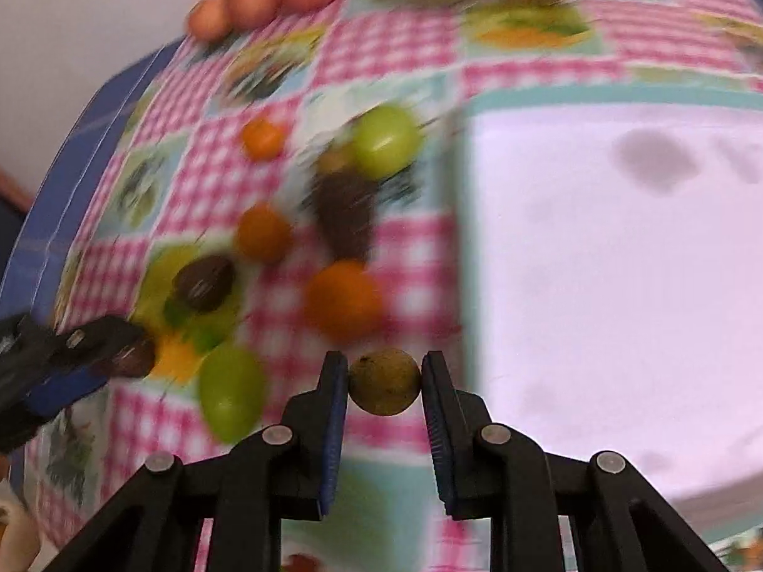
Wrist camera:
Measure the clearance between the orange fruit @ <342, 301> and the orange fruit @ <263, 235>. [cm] 4.4 cm
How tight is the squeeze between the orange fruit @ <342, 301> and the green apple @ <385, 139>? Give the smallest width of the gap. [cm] 5.6 cm
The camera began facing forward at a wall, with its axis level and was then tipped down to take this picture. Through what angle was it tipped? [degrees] 63°
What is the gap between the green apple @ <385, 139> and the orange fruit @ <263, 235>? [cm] 5.0 cm
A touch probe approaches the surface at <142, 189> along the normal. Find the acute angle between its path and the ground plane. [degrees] 90°
